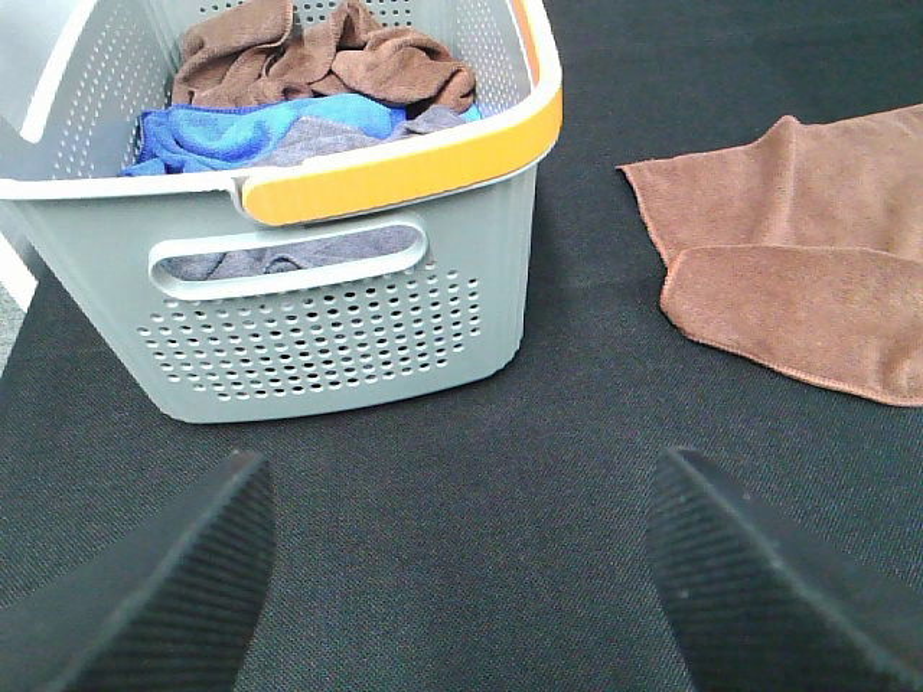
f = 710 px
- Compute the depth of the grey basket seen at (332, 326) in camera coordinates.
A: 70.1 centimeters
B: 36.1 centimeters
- B
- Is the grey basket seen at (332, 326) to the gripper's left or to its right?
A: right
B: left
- B
